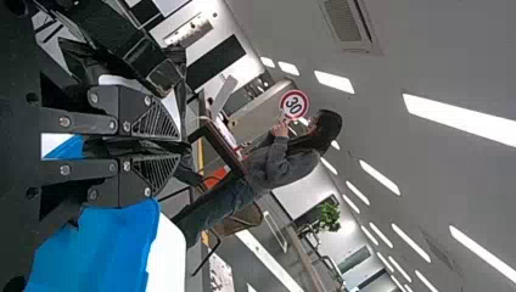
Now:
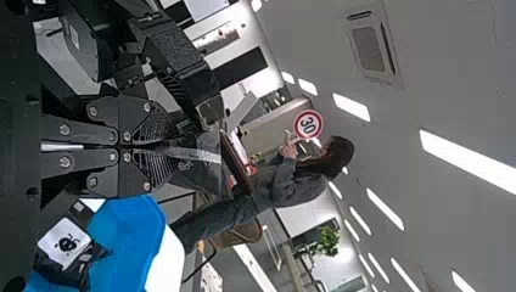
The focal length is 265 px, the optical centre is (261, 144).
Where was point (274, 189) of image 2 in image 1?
[268, 169]
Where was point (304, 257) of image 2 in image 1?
[309, 236]
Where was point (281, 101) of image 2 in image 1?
[264, 87]
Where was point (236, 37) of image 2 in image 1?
[210, 27]
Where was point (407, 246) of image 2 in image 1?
[405, 209]
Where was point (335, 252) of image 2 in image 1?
[337, 227]
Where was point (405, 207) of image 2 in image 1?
[399, 172]
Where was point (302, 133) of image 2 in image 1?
[289, 114]
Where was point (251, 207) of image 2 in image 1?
[248, 191]
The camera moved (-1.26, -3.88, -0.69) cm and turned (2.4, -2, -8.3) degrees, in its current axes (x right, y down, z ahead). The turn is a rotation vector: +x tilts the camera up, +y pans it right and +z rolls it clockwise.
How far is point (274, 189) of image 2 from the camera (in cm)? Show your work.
In image 1: (268, 169)
Lens distortion: small
With the camera's turn undone = (268, 169) rotated by (-2.4, 2, 8.3) degrees = (273, 182)
Parallax in y = 182 - 189 = -7 px, too small to triangulate
Depth: about 156.1 cm
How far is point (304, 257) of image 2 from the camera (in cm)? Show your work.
In image 1: (309, 236)
Lens distortion: small
With the camera's turn undone = (309, 236) rotated by (-2.4, 2, 8.3) degrees = (304, 256)
Parallax in y = 256 - 257 = -1 px, too small to triangulate
Depth: about 791.6 cm
